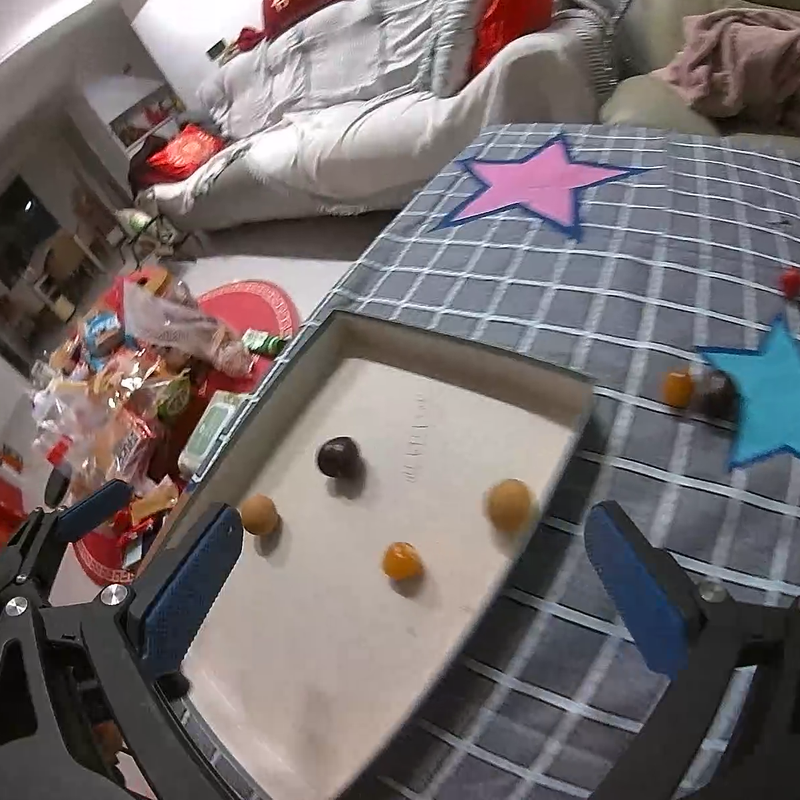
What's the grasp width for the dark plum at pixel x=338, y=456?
3.0 cm
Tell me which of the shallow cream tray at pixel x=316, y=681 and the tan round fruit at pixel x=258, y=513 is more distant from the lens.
the tan round fruit
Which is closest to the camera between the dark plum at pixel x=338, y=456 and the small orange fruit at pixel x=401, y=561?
the small orange fruit
